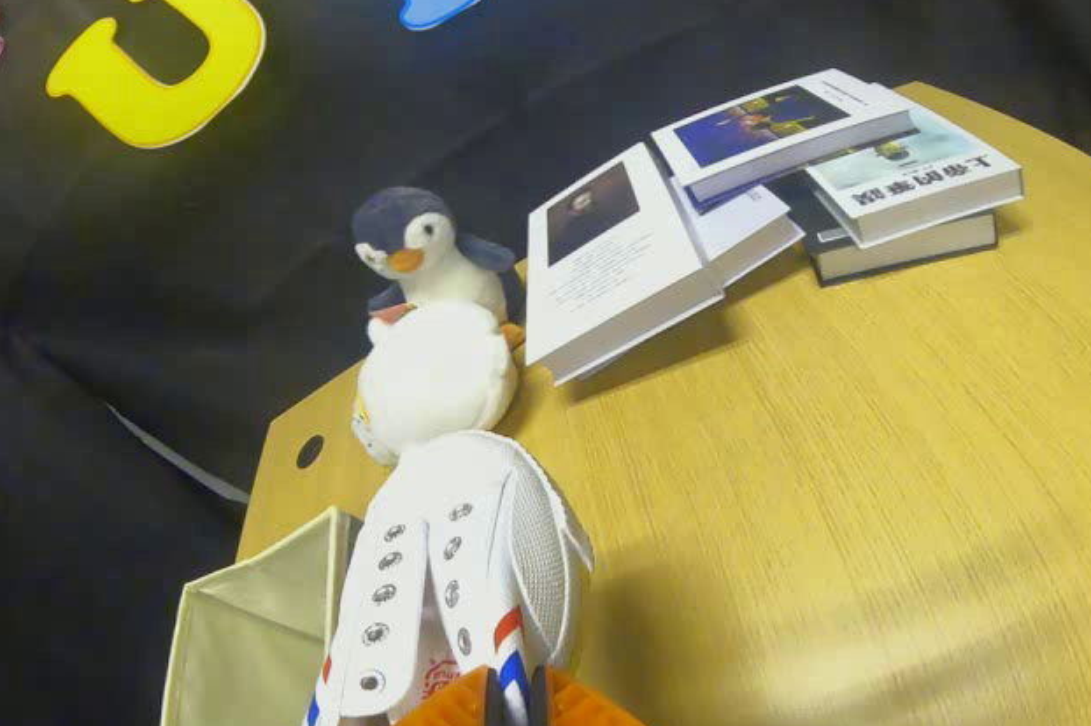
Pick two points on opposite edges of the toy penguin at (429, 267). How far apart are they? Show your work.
Real span ≈ 14.4 cm
Opposite edges: (369, 267), (513, 267)
Span in pixels = 513 - 369 = 144 px
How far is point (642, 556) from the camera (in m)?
0.376
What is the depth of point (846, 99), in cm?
37.4
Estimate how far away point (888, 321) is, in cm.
35.5
